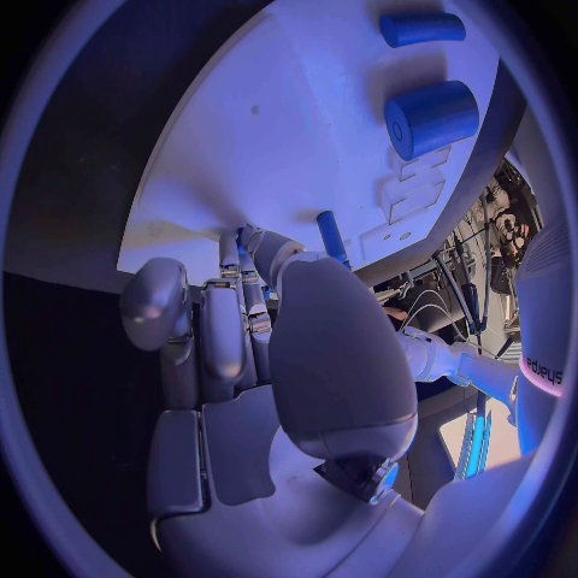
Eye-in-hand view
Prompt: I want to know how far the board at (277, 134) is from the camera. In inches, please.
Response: 2.9in

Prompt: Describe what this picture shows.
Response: A grey and white robot hand reaches over a pale surface that holds blue cylinders, with cables and other equipment off to the right.

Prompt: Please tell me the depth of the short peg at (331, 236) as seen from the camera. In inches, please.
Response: 5.1in

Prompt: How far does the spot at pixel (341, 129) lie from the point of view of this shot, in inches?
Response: 3.1in

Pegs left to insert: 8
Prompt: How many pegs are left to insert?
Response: 8 pegs

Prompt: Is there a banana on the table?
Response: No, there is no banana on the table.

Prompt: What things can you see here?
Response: I can see a robot hand, several blue cylinders, a pale tabletop, cables and part of another white robot body.

